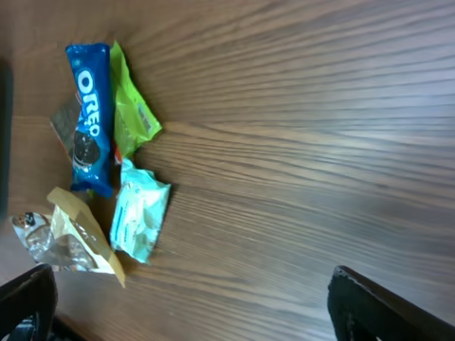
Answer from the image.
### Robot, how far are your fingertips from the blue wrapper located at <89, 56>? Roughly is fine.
approx 35 cm

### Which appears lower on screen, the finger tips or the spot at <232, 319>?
The spot at <232, 319> is lower in the camera image.

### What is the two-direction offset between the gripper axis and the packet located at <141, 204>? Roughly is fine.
Move 6 cm left and 12 cm down.

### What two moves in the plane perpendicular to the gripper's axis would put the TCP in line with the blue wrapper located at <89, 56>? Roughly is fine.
Move 13 cm left and 4 cm up.

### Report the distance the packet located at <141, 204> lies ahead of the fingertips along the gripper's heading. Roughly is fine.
25 cm.

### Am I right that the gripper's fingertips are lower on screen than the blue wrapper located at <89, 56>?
Yes.

